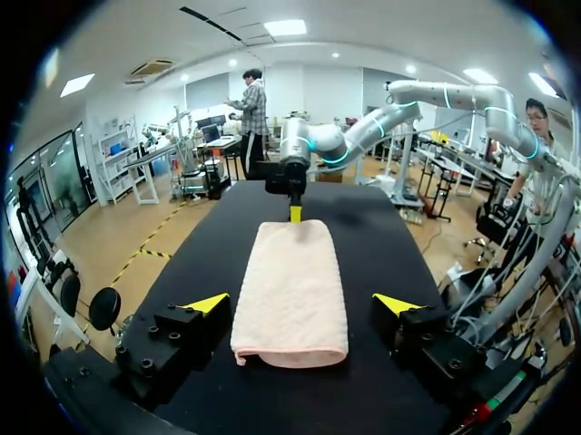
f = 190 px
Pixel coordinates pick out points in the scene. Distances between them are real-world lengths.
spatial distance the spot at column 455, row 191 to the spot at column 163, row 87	6.6 m
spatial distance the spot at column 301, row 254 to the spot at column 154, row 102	4.9 m
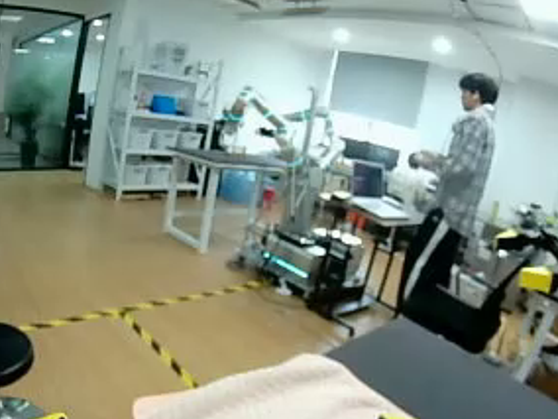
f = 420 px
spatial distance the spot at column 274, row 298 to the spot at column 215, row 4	3.0 m
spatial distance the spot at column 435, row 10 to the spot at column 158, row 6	2.5 m
